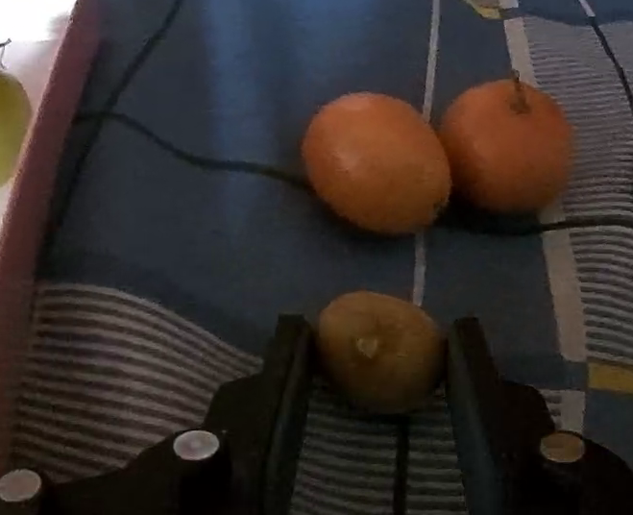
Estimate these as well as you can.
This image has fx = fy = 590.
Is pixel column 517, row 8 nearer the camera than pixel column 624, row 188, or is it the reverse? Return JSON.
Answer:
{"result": "pixel column 624, row 188"}
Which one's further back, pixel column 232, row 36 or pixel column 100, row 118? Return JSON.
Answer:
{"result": "pixel column 232, row 36"}
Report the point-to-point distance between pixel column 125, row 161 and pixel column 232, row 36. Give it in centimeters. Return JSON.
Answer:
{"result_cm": 6.4}
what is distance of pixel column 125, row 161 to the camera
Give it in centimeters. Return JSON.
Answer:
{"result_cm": 15.1}
